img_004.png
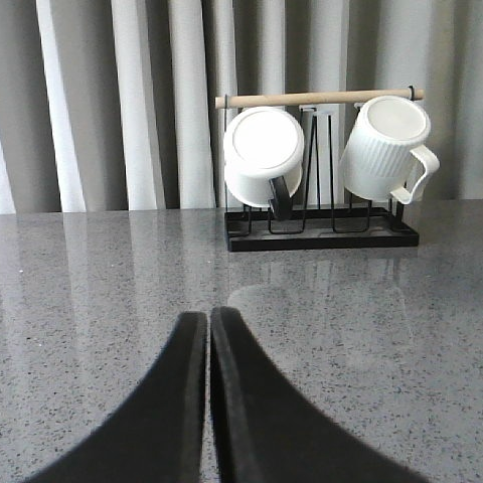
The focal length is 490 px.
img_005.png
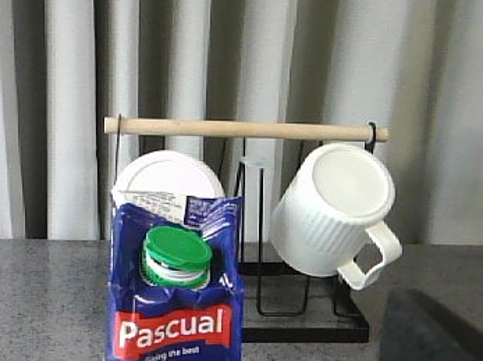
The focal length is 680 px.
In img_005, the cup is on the right.
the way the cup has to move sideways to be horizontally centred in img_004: left.
